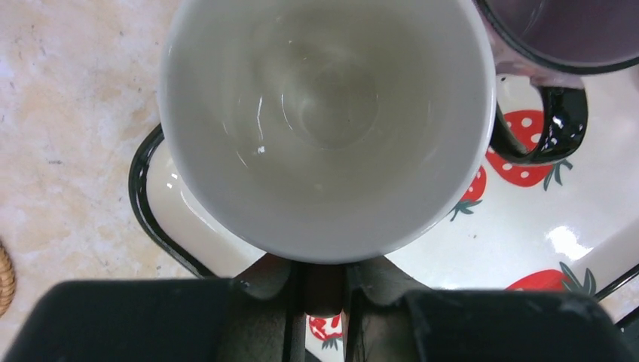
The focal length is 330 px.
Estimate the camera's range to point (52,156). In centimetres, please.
Somewhere near 18.3 cm.
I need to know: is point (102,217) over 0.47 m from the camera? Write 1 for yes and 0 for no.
0
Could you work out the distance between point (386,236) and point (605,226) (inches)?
The distance is about 8.4 in.
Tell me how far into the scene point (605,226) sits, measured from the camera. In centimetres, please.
Maybe 21.3 cm.
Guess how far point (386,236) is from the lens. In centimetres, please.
Looks like 8.4 cm.
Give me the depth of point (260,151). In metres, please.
The depth is 0.106 m.
